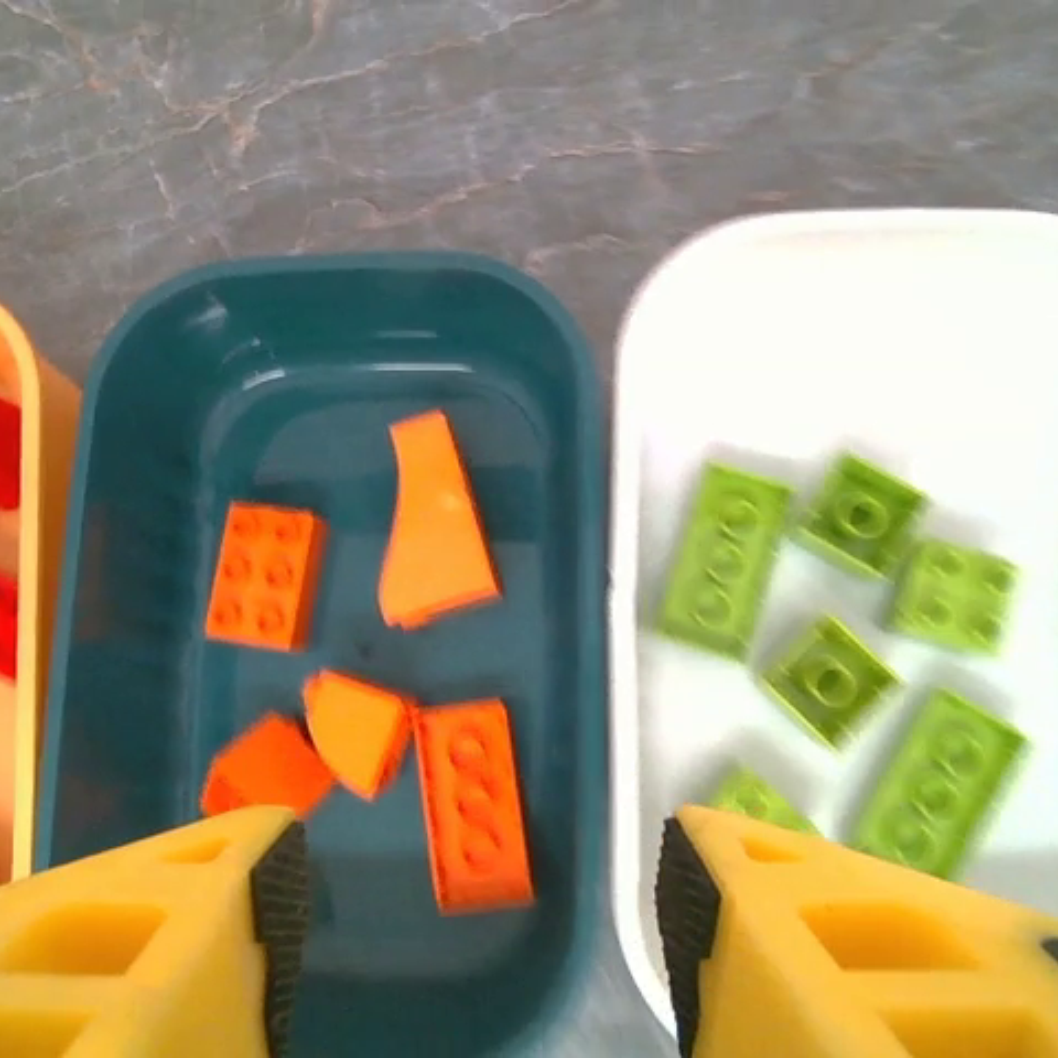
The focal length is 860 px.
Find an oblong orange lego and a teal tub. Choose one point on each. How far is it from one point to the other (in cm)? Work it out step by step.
Oblong orange lego: at (474, 805), depth ≈ 28.8 cm
Teal tub: at (139, 662), depth ≈ 29.5 cm
Gap in the image plane ≈ 12.4 cm
Depth gap = 29.5 − 28.8 = 0.7 cm
Straight-line distance = √(gap in the image plane² + depth gap²) = √(12.4² + 0.7²) = 12.4 cm
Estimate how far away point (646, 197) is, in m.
0.337
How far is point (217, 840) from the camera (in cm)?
8.1
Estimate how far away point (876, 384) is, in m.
0.305
